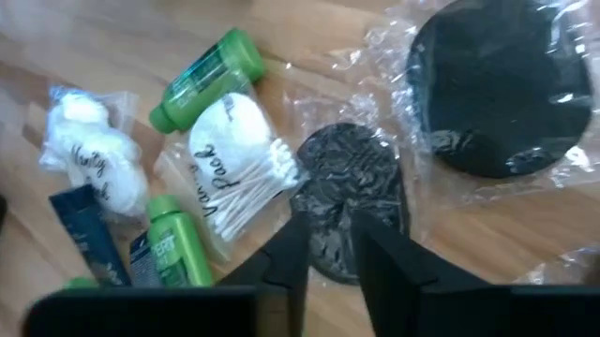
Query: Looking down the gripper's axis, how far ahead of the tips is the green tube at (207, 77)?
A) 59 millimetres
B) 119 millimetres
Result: B)
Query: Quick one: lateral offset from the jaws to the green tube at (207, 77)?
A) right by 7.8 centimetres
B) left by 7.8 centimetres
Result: B)
